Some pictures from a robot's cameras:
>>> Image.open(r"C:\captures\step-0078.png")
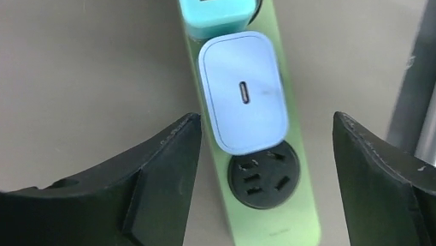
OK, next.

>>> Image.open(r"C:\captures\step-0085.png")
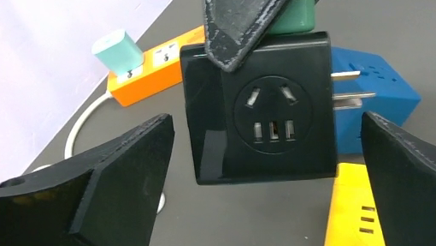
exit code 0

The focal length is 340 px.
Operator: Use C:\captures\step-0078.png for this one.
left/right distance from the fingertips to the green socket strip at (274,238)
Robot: Right: 5 mm
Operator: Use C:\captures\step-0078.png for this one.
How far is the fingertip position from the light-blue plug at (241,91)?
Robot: 35 mm
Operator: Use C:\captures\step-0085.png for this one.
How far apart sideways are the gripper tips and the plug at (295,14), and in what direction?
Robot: Right: 11 mm
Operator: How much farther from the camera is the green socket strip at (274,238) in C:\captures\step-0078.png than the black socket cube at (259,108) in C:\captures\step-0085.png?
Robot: 42 mm
